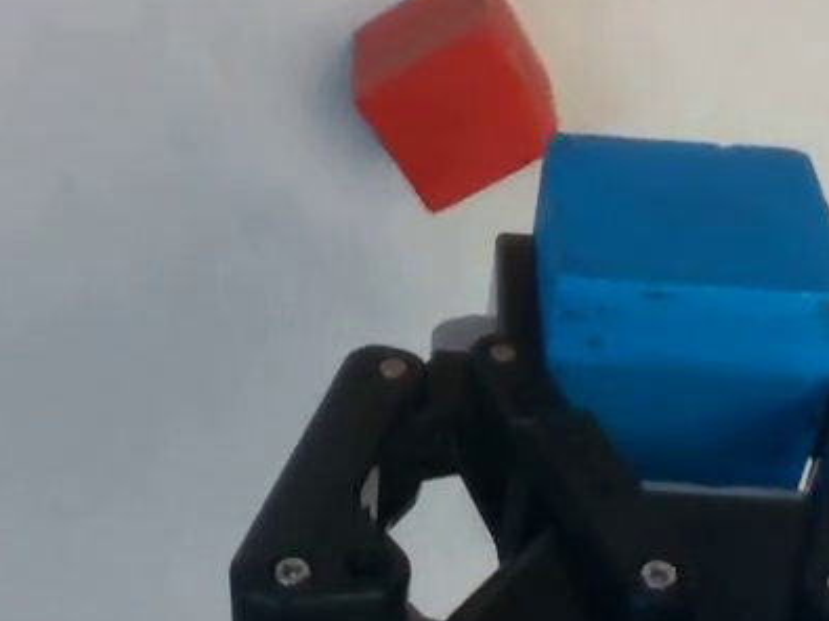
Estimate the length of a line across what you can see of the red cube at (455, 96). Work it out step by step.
True size ≈ 6.6 cm
Edge pixels: (403, 1), (500, 177)
Size in the image = √((500 − 403)² + (177 − 1)²) = 201 px
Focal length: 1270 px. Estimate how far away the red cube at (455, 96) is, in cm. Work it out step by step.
Distance = focal length × true size ÷ size in the image = 1270 × 6.6 ÷ 201 = 41.7 cm
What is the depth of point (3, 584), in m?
0.60
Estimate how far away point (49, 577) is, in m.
0.60
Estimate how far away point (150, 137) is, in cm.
45.3
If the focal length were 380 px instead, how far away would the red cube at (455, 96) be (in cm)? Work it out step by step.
Distance = focal length × true size ÷ size in the image = 380 × 6.6 ÷ 201 = 12.5 cm
